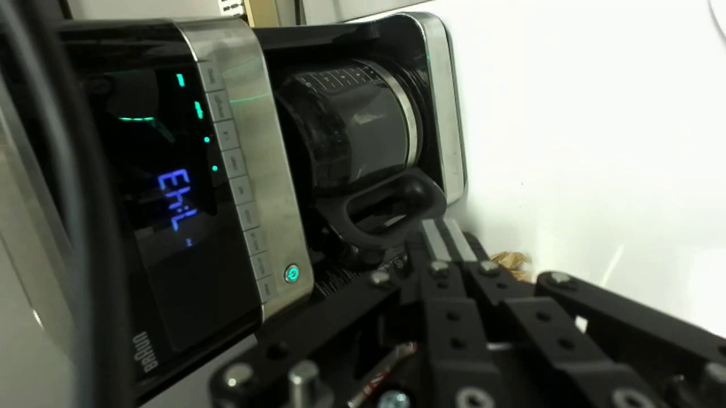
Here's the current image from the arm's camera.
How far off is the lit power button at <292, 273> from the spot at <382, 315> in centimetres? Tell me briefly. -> Straight line: 16.2 centimeters.
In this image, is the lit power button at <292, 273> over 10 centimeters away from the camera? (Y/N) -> Y
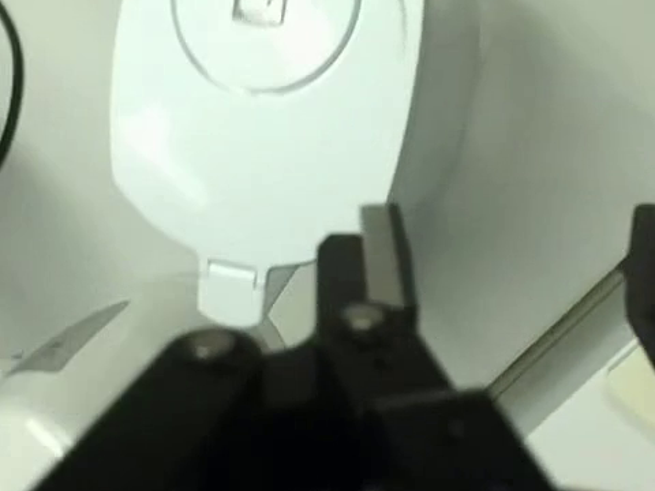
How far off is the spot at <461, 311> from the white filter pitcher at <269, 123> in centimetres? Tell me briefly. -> Straight line: 30.8 centimeters.
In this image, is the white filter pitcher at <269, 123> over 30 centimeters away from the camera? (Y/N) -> Y
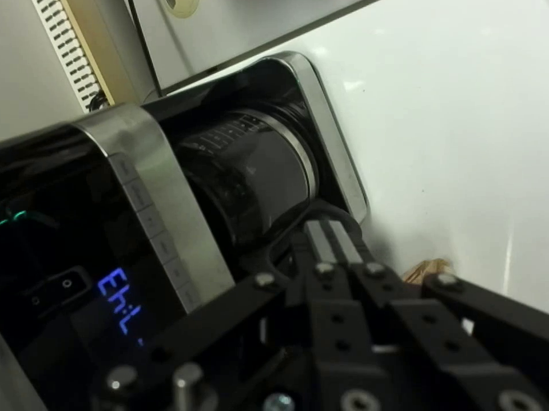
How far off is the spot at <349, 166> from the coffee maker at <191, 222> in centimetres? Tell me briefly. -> Straight line: 22.2 centimeters.
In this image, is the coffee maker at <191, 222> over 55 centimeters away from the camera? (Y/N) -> N
